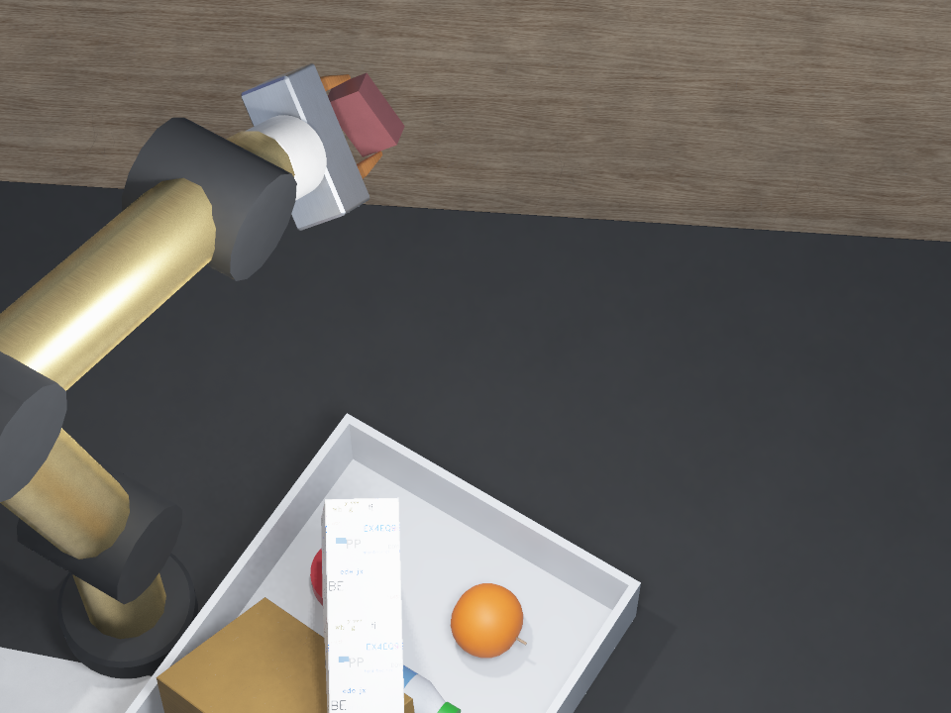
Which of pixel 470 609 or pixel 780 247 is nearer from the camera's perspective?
pixel 470 609

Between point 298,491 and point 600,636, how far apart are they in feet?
0.952

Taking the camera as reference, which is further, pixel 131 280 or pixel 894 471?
pixel 894 471

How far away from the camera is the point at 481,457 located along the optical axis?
218.3cm

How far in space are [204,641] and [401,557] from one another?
0.635ft

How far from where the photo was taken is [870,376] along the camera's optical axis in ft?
7.288

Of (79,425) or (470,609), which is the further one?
(79,425)

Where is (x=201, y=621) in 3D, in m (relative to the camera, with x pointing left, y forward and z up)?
(0.230, 2.027, -0.223)

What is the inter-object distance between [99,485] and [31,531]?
13.1 centimetres

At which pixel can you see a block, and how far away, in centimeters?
(366, 115), 201.4 centimeters

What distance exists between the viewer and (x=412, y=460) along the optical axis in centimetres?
209.9

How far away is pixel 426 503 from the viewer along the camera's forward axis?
2.157 metres

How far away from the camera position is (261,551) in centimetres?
207.2

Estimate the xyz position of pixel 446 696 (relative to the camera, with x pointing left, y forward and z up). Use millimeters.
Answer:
(25, 2071, -292)

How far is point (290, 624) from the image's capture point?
1.996 m

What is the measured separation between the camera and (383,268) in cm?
227.6

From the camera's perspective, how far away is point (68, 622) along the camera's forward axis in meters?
2.070

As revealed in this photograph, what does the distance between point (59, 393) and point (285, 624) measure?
44.8 cm
